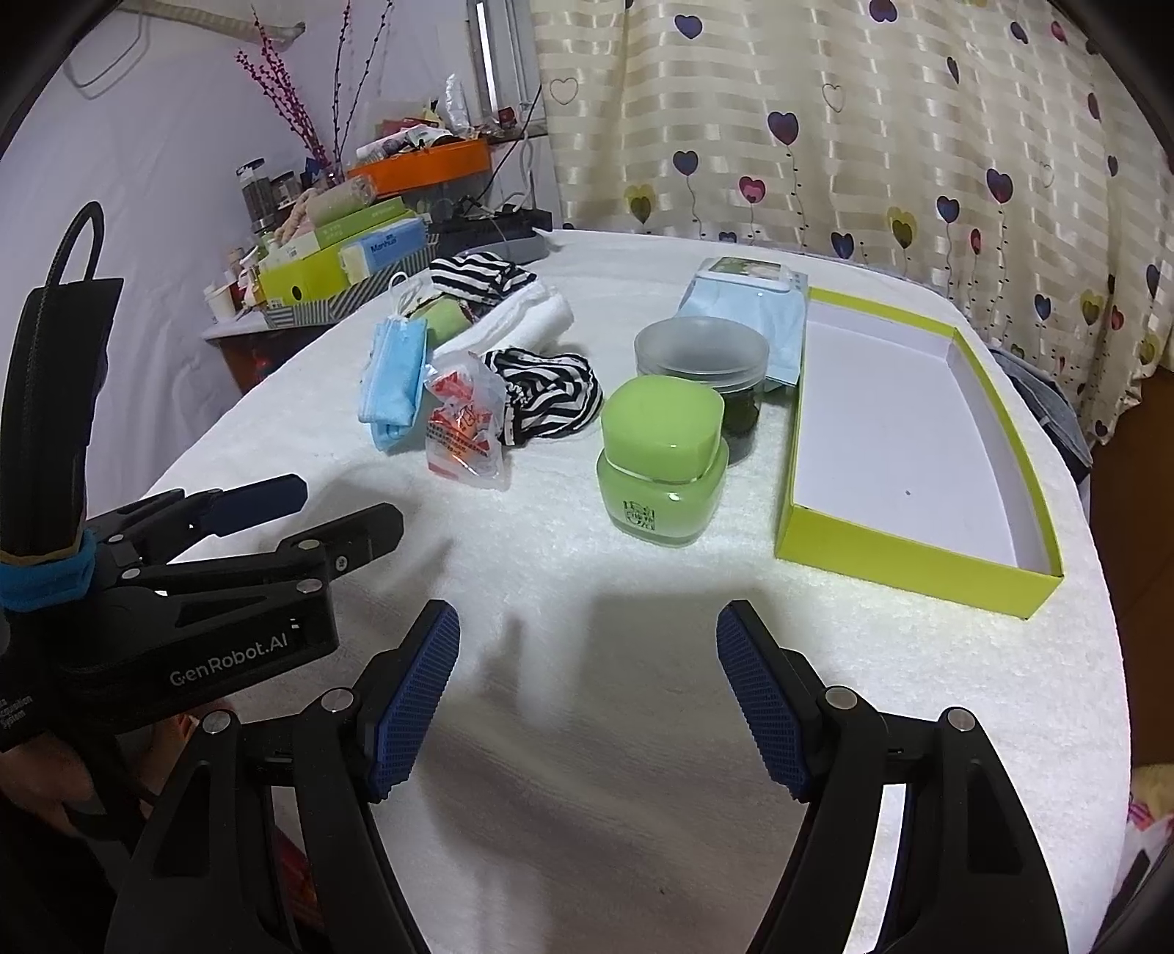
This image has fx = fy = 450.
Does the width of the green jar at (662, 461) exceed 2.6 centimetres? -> yes
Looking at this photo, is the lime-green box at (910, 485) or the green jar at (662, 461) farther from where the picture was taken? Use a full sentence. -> Depth comparison of the lime-green box at (910, 485) and the green jar at (662, 461): the farther is the lime-green box.
